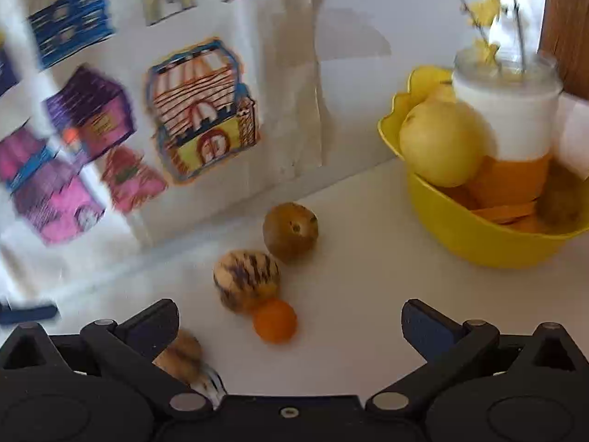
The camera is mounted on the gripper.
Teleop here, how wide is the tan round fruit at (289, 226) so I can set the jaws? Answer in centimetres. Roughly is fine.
5 cm
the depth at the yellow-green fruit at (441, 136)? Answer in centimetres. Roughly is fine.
21 cm
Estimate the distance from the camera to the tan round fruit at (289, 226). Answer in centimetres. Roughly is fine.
28 cm
